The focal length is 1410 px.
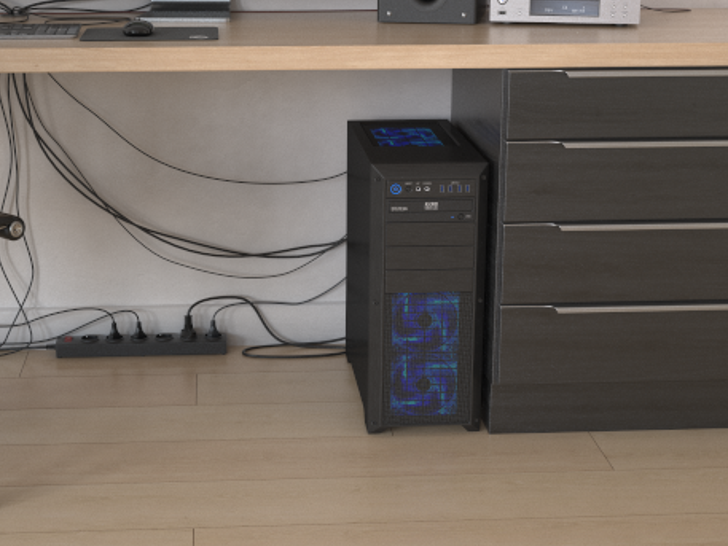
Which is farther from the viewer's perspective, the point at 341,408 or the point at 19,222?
the point at 341,408

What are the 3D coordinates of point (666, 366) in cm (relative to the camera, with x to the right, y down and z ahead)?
(56, 17, 267)

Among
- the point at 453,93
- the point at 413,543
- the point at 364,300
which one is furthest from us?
the point at 453,93

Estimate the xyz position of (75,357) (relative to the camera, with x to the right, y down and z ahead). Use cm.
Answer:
(-64, 19, 309)

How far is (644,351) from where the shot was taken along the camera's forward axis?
8.72ft

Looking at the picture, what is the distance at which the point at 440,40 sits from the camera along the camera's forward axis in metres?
2.52

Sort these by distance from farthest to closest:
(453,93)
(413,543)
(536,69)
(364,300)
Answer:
(453,93), (364,300), (536,69), (413,543)

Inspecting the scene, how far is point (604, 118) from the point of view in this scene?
8.29 feet

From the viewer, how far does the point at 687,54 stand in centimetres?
251

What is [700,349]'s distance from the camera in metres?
2.67

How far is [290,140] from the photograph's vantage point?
3.08 meters

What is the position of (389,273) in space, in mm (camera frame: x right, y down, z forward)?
(46, -1, 2598)

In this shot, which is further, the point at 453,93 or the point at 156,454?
the point at 453,93

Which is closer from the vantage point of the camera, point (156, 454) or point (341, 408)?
point (156, 454)

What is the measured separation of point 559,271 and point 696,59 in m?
0.45

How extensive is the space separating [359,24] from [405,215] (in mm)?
433

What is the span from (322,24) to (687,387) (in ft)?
3.25

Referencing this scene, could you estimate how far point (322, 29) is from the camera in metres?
2.67

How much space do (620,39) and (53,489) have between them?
128 cm

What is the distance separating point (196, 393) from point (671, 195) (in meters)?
1.03

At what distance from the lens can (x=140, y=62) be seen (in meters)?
2.41

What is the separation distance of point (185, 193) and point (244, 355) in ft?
1.25

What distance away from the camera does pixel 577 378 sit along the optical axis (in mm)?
2659
